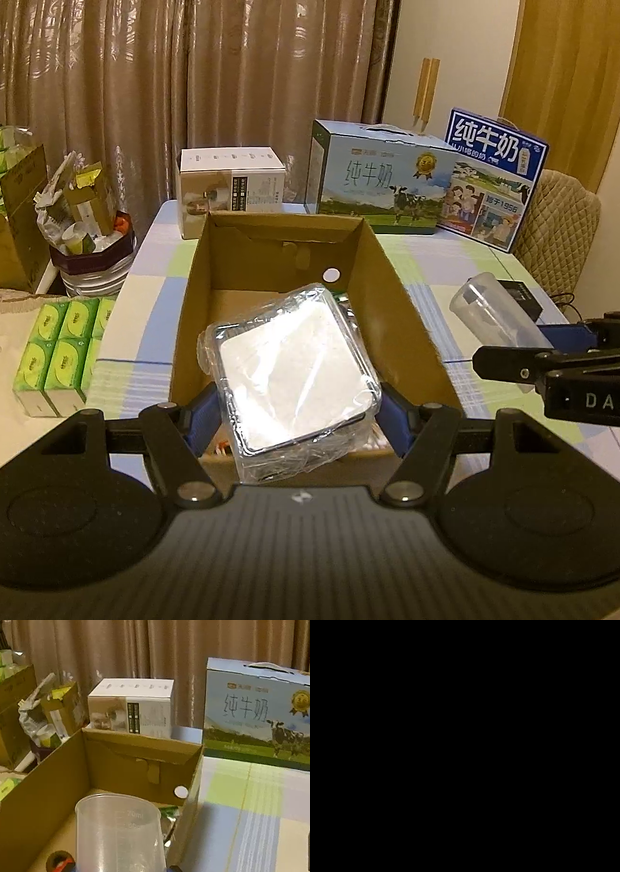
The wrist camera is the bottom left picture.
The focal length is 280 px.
> I'm trying to tell which is farther from the camera, the surface at (229, 771) or the surface at (21, 679).
The surface at (21, 679).
> Camera-to-surface at (166, 642) range?
1475 millimeters.
> Please determine how far apart the surface at (229, 771) and the surface at (21, 679) are.
1064 millimeters.
> Give me the depth of the surface at (282, 791).
534 millimeters.
> Would the surface at (298, 633) be more than 2000 millimeters from the camera in this shot? Return a boolean.
False
> Distance between the surface at (166, 642) and the surface at (115, 748) please
1157 millimeters.
> Estimate the camera's range to the surface at (115, 748).
473 millimeters.
